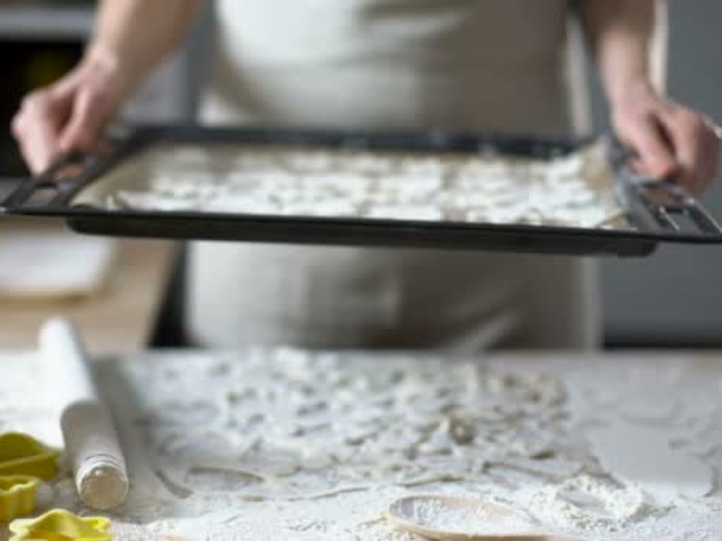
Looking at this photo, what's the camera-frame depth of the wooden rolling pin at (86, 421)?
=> 140.0 cm
